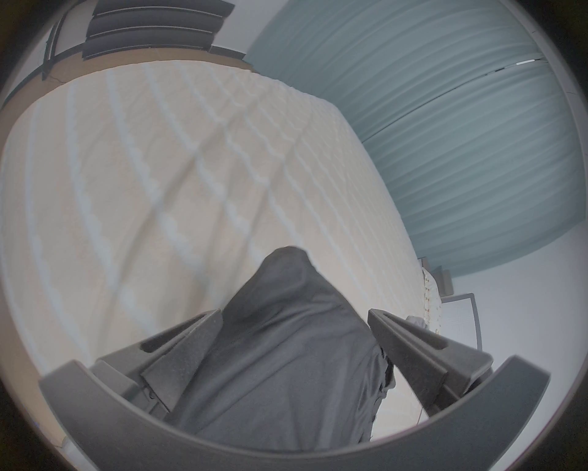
Which of these two is further from the camera: the point at (x=169, y=258), the point at (x=243, y=292)?

The point at (x=243, y=292)

What's the range from the camera to the point at (x=385, y=345)?

2.6 in

depth of the point at (x=260, y=297)

6.9 in

What distance separates the point at (x=402, y=239) from the camera?

33.7 in

Depth reading at the point at (x=164, y=192)?

5.7 in

Camera-to-point at (x=332, y=130) range?

23.9 in

